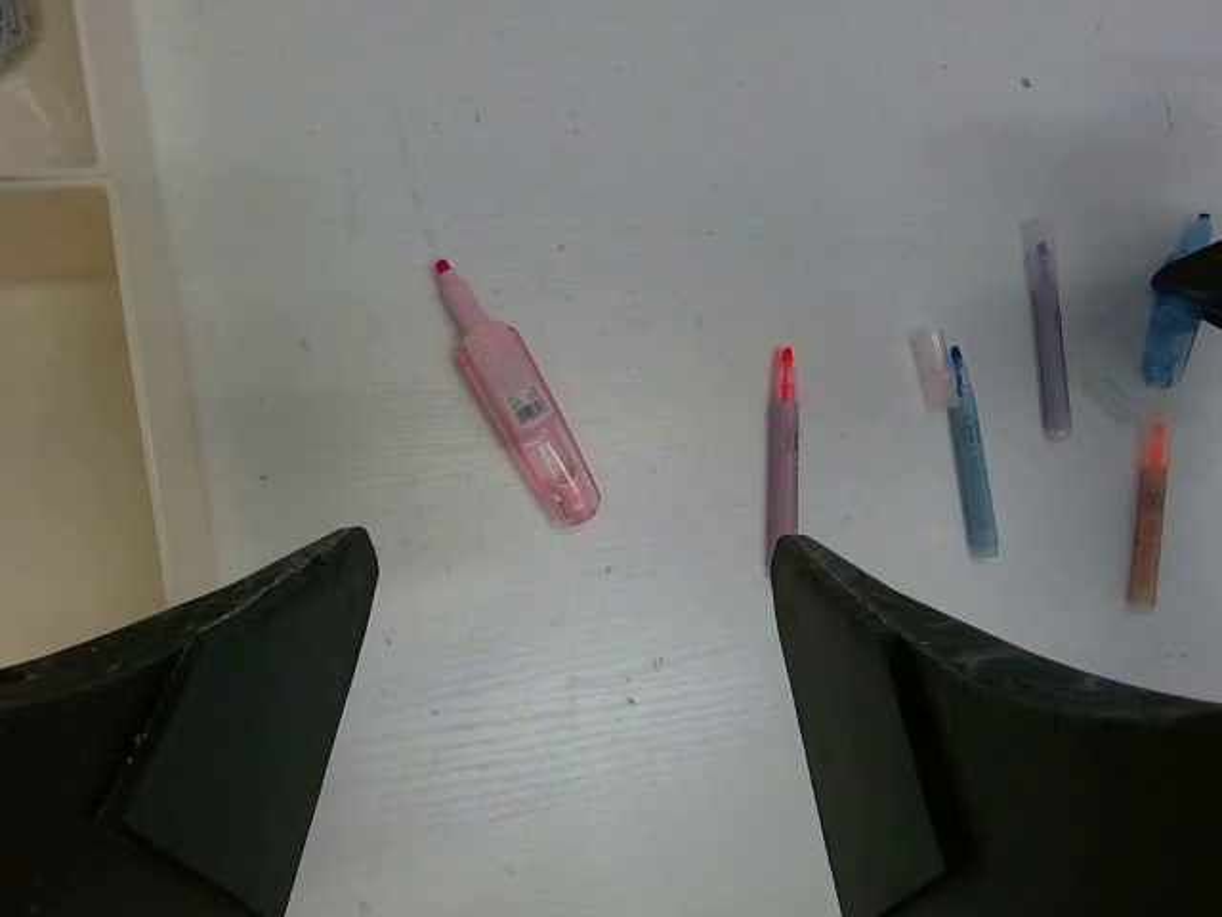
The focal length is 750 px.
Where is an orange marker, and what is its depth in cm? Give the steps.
Location: (1152, 491)
Edges: (1141, 605), (1159, 423)
Size in pixels = √((1159 − 1141)² + (605 − 423)²) = 183 px
Actual size ≈ 10.3 cm
Depth = focal length × actual size ÷ size in pixels = 750 × 10.3 ÷ 183 = 42.2 cm
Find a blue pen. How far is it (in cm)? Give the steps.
Location: (965, 419)
Edges: (954, 348), (985, 556)
Size in pixels = √((985 − 954)² + (556 − 348)²) = 210 px
Actual size ≈ 10.5 cm
Depth = focal length × actual size ÷ size in pixels = 750 × 10.5 ÷ 210 = 37.5 cm
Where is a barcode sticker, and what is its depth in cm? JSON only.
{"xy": [527, 405], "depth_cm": 29.8}
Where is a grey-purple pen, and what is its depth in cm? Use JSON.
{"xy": [783, 415], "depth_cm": 33.9}
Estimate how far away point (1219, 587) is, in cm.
42.4
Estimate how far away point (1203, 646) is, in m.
0.42
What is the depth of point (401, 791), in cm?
28.2
